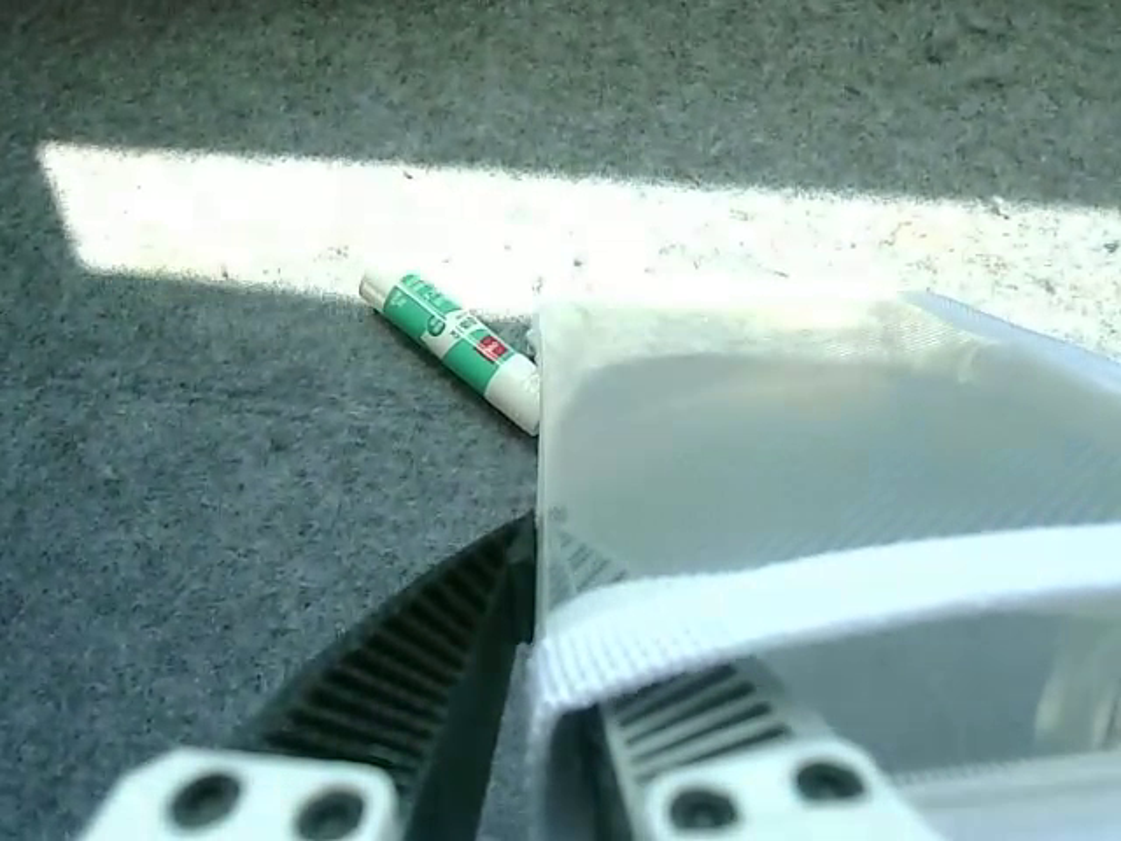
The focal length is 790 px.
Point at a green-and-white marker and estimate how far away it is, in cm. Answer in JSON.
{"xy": [410, 302], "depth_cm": 26.9}
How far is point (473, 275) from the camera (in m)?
0.288
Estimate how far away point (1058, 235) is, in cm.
28.1
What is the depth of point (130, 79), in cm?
31.1
